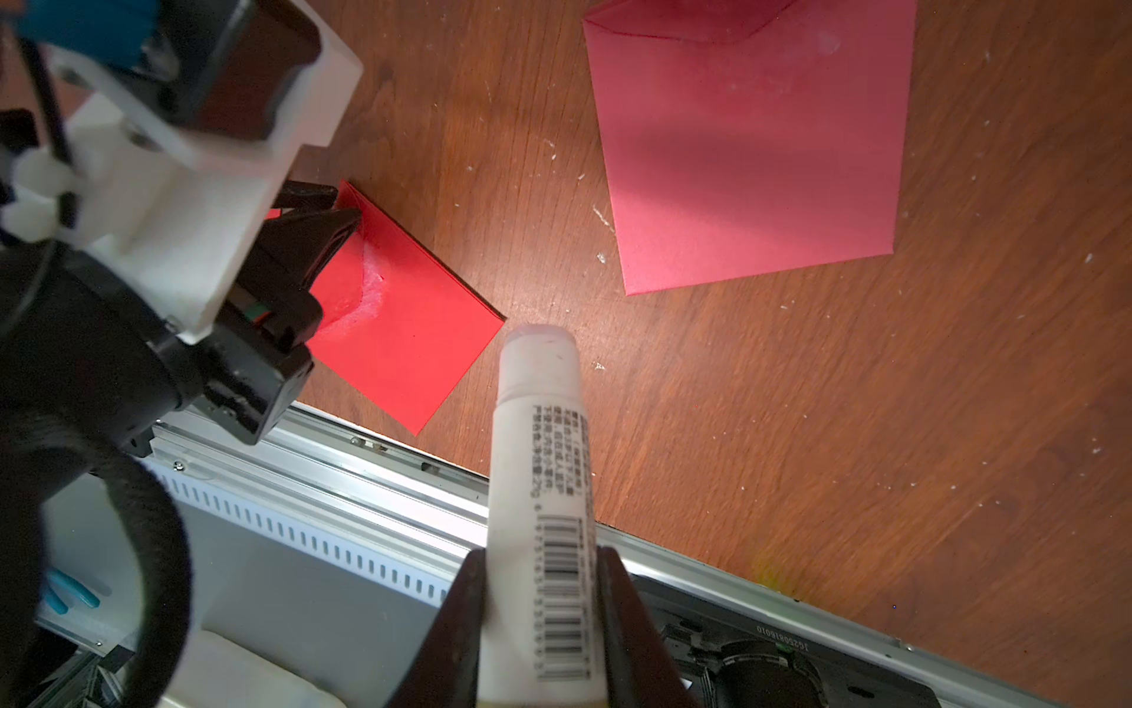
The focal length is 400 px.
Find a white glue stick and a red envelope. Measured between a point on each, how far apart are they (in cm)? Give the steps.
White glue stick: pixel (540, 635), depth: about 6.8 cm
Red envelope: pixel (752, 97), depth: about 15.1 cm
Offset across the image: about 15.6 cm
Depth offset = 15.1 - 6.8 = 8.3 cm
Total distance = sqrt(offset across the image^2 + depth offset^2) = sqrt(15.6^2 + 8.3^2) = 17.7 cm
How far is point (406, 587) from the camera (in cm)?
32.9
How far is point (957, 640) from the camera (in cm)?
22.8
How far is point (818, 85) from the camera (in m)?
0.145
